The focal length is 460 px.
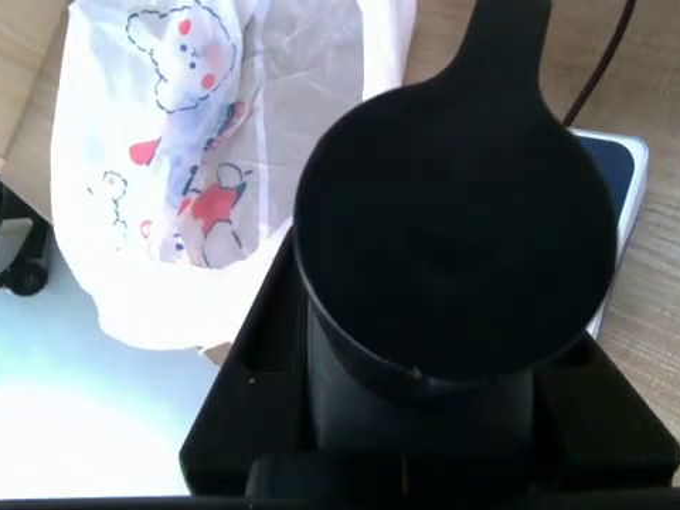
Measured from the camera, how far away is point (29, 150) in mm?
530

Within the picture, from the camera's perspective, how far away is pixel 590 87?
0.803 feet

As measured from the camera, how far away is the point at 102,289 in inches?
10.86

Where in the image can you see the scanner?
(616,150)

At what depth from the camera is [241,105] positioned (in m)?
0.385

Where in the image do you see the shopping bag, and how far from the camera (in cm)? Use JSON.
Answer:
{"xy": [184, 184], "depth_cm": 38.0}

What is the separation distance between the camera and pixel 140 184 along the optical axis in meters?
0.360

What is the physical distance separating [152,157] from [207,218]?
0.064 m

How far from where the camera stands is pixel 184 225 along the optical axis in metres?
0.389

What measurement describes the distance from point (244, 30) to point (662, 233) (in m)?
0.345

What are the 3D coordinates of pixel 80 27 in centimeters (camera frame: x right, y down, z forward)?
(-19.4, -17.0, 34.8)

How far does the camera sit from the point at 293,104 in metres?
0.358

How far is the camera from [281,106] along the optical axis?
0.364 meters

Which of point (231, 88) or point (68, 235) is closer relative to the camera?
point (68, 235)

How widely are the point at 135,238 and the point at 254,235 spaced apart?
8.6 cm

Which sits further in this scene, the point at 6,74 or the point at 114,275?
the point at 6,74

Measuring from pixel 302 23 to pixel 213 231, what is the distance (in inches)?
7.14

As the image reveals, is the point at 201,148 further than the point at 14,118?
No

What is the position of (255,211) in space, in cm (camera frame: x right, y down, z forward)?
(-6.6, -3.4, 36.9)
